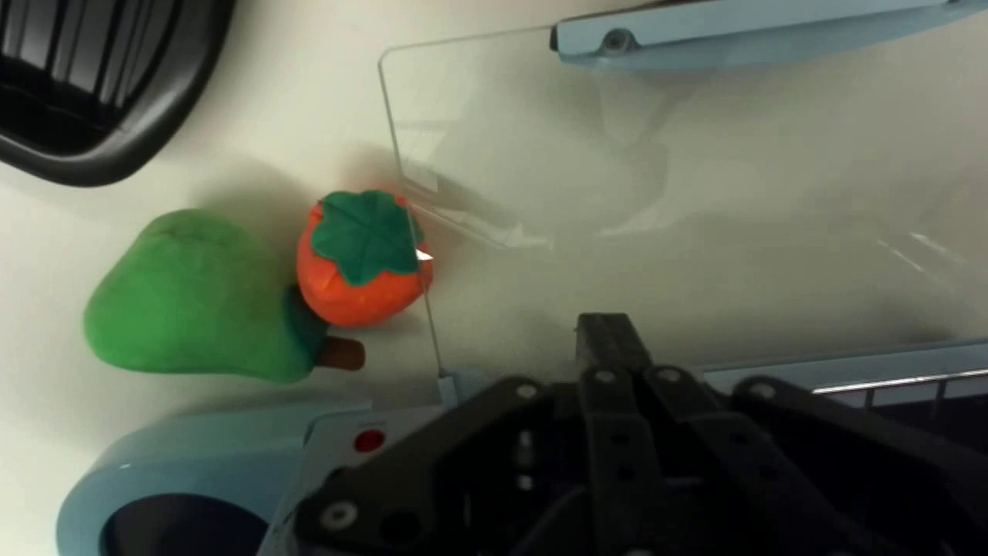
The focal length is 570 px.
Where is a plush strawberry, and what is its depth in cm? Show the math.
Position in the image: (365, 276)
Endpoints: (337, 192), (381, 320)
Size in pixels = √((381 - 337)² + (320 - 192)²) = 135 px
Real size ≈ 5.0 cm
Distance from the camera = focal length · real size / size in pixels = 570 · 5.0 / 135 = 21.1 cm
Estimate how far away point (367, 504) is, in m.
0.089
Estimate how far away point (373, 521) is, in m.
0.086
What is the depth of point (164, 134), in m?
0.204
